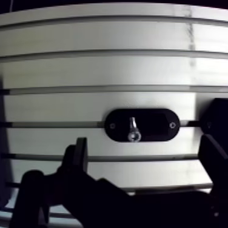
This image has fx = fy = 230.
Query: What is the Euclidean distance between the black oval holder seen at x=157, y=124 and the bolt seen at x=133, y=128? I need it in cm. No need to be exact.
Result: 5 cm
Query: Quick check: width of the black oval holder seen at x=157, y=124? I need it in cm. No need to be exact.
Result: 4 cm
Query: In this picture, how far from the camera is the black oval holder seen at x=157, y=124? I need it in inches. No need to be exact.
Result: 12 in
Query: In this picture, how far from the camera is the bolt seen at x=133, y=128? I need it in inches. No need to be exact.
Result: 11 in
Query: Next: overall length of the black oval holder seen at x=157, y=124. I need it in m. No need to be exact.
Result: 0.11 m
